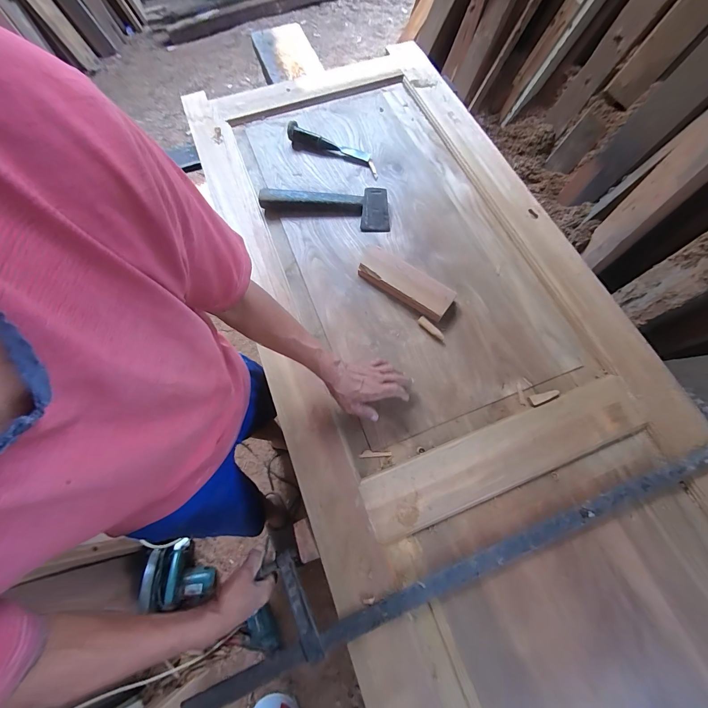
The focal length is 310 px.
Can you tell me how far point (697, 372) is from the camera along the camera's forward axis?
28.13 inches

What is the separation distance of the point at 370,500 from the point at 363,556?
91 mm

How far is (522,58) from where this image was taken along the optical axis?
3.537ft

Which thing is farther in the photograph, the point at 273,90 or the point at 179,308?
the point at 273,90

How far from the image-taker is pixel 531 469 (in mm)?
589

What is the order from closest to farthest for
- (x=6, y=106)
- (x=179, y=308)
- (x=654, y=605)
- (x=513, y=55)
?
1. (x=6, y=106)
2. (x=179, y=308)
3. (x=654, y=605)
4. (x=513, y=55)

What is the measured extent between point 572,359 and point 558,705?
58.1cm

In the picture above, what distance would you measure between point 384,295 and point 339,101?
2.178 ft

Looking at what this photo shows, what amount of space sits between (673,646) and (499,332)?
576 mm

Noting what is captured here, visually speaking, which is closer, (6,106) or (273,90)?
(6,106)

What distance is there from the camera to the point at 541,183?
42.93 inches

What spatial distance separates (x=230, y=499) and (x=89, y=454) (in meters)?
0.48

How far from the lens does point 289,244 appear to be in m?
0.78

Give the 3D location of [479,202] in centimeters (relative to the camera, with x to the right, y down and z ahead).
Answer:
(33.3, -40.0, 81.5)

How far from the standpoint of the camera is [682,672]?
469mm

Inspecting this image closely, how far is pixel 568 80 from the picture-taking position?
3.238ft

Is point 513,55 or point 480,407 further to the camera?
point 513,55

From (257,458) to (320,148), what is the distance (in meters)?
1.12

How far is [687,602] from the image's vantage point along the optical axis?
50.5 centimetres

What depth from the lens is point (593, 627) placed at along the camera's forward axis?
493 millimetres

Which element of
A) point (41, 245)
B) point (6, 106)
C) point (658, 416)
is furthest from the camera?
point (658, 416)

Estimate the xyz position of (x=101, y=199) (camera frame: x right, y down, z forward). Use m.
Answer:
(-0.153, -0.094, 0.187)

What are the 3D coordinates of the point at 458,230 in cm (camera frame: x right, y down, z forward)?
(26.3, -31.0, 77.6)
